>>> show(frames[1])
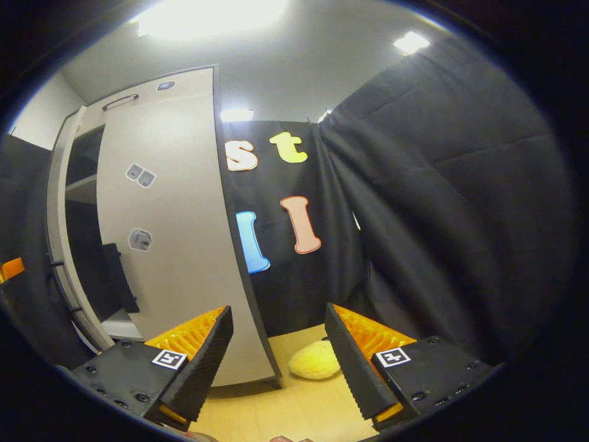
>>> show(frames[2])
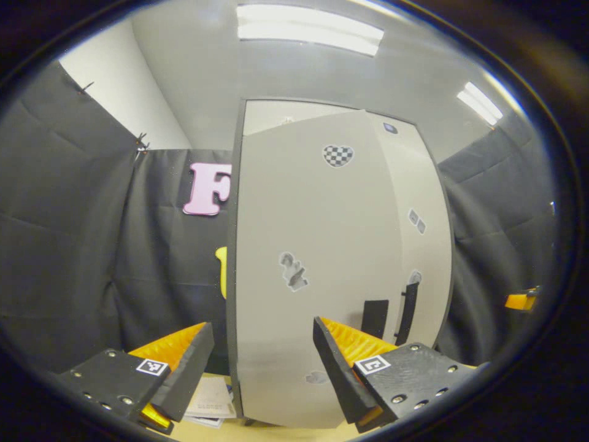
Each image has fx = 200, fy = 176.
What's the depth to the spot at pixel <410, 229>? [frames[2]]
32.2 centimetres
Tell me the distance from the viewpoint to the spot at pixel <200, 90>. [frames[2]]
145.8 centimetres
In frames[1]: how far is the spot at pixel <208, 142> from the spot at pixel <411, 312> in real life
103.4 centimetres
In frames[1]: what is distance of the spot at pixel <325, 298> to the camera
91.3 centimetres
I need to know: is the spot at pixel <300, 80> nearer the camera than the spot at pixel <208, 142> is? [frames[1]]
no
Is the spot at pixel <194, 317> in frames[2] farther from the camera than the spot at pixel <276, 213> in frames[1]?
no
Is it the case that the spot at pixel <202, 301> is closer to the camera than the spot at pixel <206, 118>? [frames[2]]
yes
